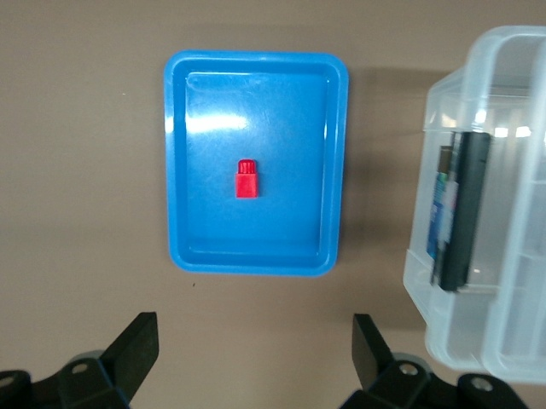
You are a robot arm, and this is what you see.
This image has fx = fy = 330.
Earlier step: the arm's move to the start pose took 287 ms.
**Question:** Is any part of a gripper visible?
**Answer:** Yes, parts of a gripper are visible.

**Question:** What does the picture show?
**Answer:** A small red object sits in a blue tray on a beige surface, with a clear plastic container to the right and black gripper parts at the bottom.

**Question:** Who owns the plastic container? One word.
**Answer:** Unknown

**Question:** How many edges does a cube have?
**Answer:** A cube has 12 edges.

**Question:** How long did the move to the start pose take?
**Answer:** The move to the start pose took 287 ms.

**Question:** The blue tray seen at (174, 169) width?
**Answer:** About 26.5 cm.

